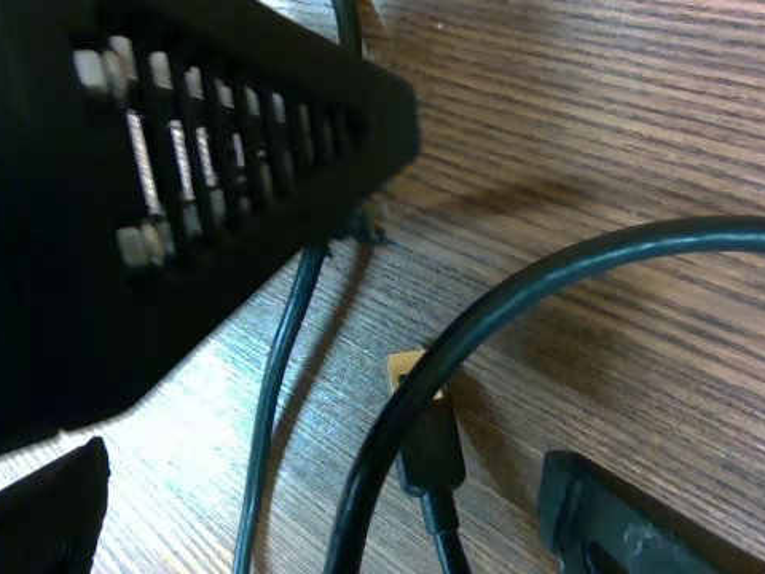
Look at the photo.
To line the gripper up with the black USB plug, it needs to move 2.2 centimetres to the right.
Along the tool axis, the black USB plug sits beyond the tool tip by 1.6 centimetres.
